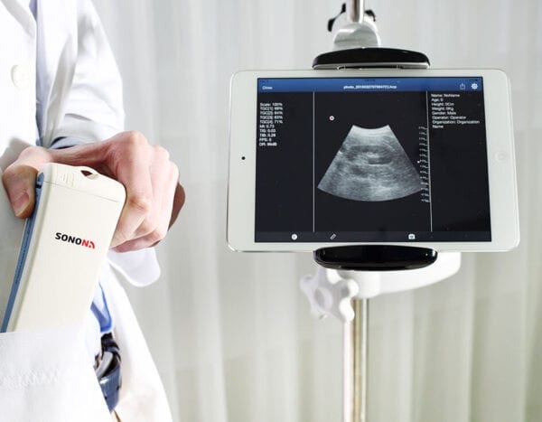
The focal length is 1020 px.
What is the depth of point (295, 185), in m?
0.705
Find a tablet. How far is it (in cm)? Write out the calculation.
Pixel: (373, 159)
Endpoints: (229, 159), (514, 159)
Apparent size = 514 − 229 = 285 px
Real size ≈ 19.7 cm
Distance from the camera = focal length × real size / apparent size = 1020 × 19.7 / 285 = 70.5 cm
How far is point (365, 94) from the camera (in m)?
0.708
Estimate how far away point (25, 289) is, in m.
0.556
